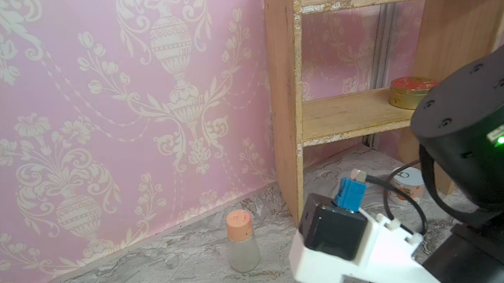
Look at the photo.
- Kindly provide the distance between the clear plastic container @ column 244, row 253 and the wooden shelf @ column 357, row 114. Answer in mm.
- 368 mm
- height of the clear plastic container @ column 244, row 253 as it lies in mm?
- 115 mm
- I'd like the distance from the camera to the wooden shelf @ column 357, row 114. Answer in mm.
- 597 mm
